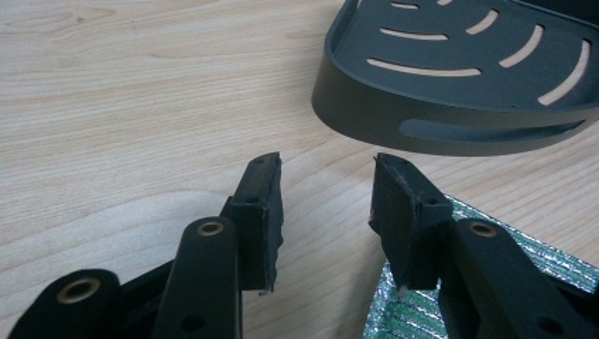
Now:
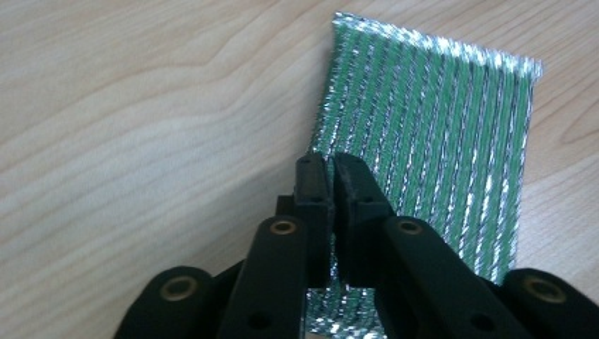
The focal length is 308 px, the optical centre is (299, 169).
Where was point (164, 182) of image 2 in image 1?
hidden
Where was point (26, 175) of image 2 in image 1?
[23, 281]
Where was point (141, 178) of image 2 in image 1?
hidden
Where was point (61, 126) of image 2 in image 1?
[80, 232]
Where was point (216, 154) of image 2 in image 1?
hidden
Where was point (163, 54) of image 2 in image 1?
[198, 178]
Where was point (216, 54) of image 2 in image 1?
hidden
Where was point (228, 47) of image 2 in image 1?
hidden
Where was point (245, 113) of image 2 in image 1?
hidden
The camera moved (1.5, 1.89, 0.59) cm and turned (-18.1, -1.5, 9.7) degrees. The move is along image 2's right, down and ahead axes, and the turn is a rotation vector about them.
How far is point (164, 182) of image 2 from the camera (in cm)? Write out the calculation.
In image 1: hidden, so can't triangulate
Estimated depth ~ 12.8 cm
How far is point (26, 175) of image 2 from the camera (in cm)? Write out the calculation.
In image 1: (23, 281)
Lens distortion: small
With the camera's turn undone = (23, 281) rotated by (18.1, 1.5, -9.7) degrees = (71, 217)
Shift in x = 71 - 26 = 45 px
Pixels from centre = 71 - 299 = -228 px
Depth = (focal length * move right - pixels from centre * move ahead) / shift = (308 * 1.5 - (-228) * 0.59) / 45 = (462 - (-134.52)) / 45 = 596.52 / 45 = 13.3 cm
